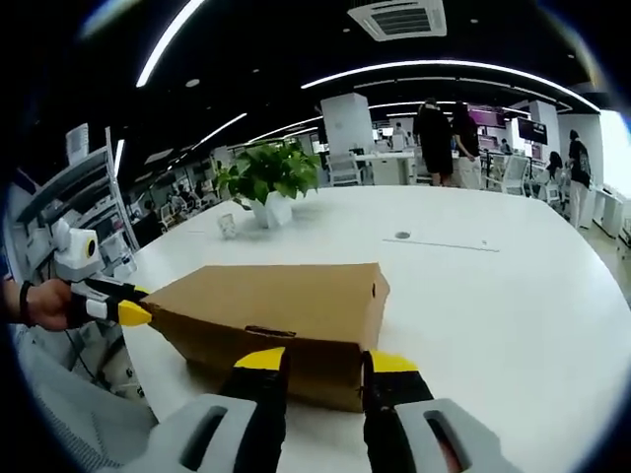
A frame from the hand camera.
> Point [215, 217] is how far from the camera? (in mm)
1179mm
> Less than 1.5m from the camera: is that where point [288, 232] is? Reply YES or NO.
YES
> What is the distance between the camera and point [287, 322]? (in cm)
14.2cm
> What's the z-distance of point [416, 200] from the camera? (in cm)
73.0cm
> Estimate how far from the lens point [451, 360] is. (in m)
0.194m
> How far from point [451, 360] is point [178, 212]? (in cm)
590.3cm
